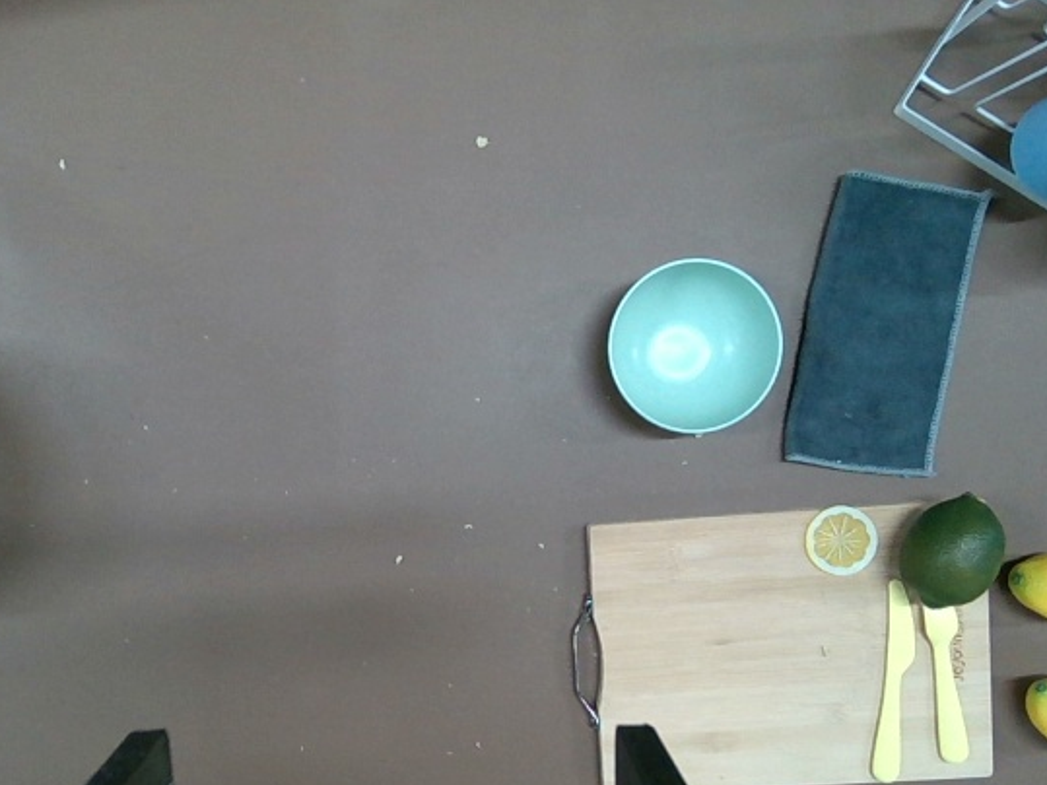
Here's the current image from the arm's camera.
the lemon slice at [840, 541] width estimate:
0.058 meters
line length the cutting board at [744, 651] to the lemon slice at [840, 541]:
0.121 meters
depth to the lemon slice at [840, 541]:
0.618 meters
